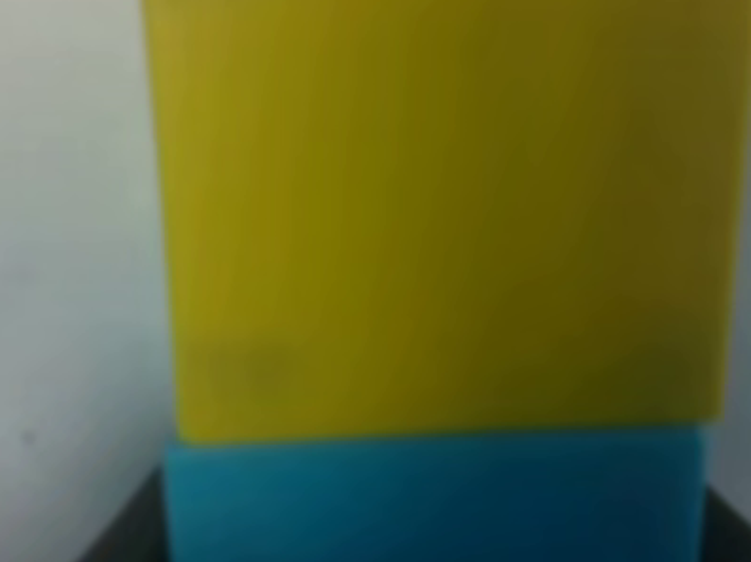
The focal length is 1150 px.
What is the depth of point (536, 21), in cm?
8.5
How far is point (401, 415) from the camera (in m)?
0.094
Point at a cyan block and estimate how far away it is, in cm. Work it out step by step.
Pixel: (436, 559)
Opposite edges: (169, 556), (697, 556)
Apparent size = 697 - 169 = 528 px
Physical size ≈ 4.5 cm
Distance from the camera = focal length * physical size / apparent size = 1150 * 4.5 / 528 = 9.8 cm
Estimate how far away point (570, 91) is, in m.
0.087
